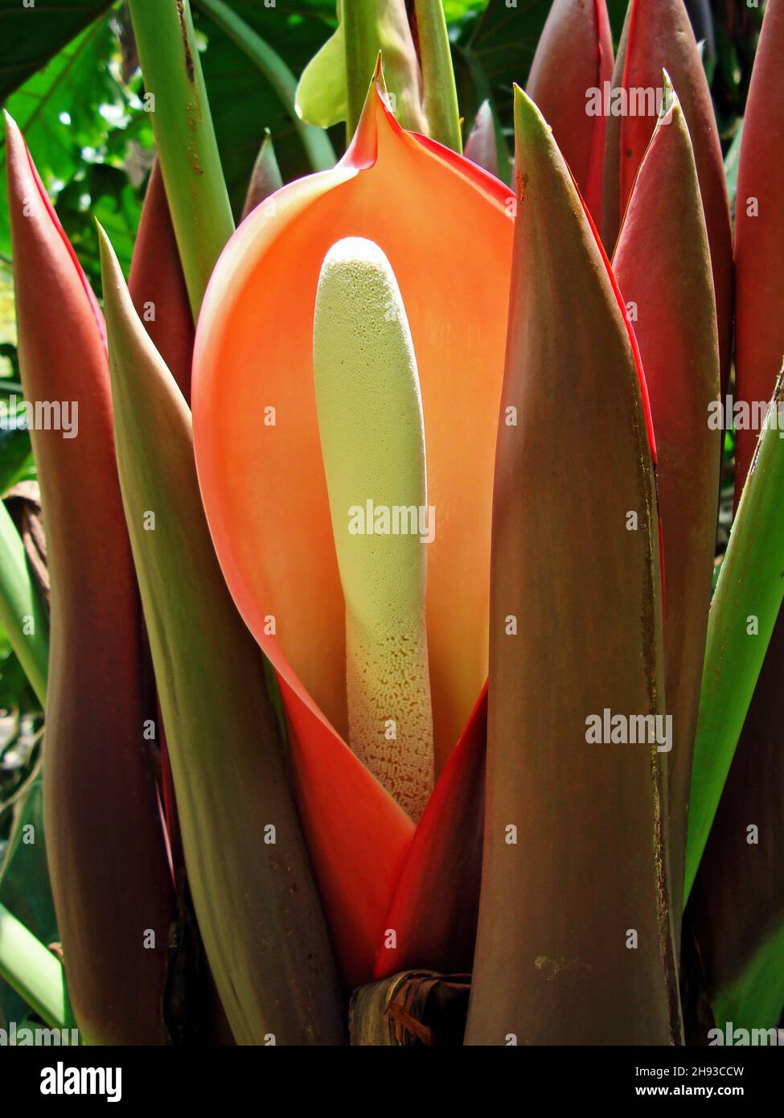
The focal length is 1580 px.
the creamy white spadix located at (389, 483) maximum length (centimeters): 11.3
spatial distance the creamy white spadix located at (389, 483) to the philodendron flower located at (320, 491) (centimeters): 3.9
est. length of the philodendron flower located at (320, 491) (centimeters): 18.1
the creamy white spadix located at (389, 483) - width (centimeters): 1.9
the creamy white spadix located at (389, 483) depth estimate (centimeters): 30.4
